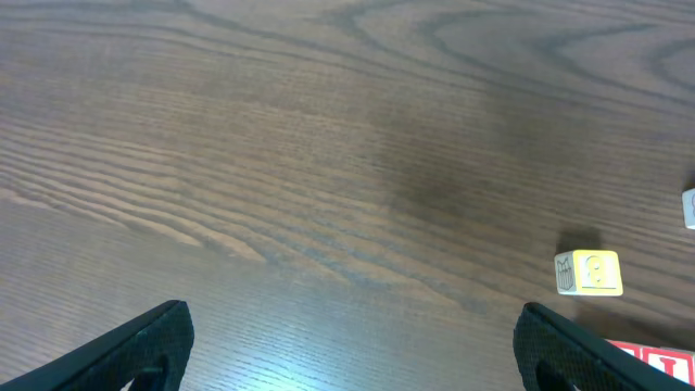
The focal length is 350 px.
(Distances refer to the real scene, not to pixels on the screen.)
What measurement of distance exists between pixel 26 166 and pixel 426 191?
15.39 inches

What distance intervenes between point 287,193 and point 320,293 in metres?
0.091

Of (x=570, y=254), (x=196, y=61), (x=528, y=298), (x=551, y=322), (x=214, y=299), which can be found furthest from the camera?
(x=196, y=61)

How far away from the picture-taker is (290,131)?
0.328 m

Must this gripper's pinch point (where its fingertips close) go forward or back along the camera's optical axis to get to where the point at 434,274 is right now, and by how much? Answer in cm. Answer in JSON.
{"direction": "forward", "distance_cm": 18.5}

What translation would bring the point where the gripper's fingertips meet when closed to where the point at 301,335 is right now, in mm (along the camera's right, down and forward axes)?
(-38, 76, 183)

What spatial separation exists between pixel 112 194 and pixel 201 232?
10.1cm

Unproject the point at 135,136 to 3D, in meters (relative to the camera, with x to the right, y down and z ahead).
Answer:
(-0.212, -0.059, 0.345)

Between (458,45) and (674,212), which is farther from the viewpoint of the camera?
(458,45)

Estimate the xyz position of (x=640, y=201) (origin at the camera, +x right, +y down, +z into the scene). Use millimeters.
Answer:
(232, 4, 280)

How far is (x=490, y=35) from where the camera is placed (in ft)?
1.100

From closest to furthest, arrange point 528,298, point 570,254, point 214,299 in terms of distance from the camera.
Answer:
point 570,254
point 528,298
point 214,299

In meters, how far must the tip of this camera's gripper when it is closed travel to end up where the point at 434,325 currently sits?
0.198

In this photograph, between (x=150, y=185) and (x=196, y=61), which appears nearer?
(x=150, y=185)

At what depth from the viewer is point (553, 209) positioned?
0.935 feet

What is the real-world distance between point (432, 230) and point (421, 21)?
0.687 ft

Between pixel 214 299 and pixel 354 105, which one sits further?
pixel 354 105

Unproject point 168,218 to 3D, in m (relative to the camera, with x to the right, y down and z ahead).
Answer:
(-0.164, 0.021, 0.317)

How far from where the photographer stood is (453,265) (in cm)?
28.1

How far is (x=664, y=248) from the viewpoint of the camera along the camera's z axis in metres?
0.269

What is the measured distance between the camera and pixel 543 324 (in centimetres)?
8.2

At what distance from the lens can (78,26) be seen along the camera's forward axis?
393 mm

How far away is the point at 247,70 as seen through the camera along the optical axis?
0.353 meters

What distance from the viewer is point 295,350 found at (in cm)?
27.6

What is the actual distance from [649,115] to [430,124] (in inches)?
7.28

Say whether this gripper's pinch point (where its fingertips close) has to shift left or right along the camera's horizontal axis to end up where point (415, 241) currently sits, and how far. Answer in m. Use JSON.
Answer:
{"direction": "right", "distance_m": 0.054}

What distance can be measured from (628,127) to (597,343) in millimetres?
307
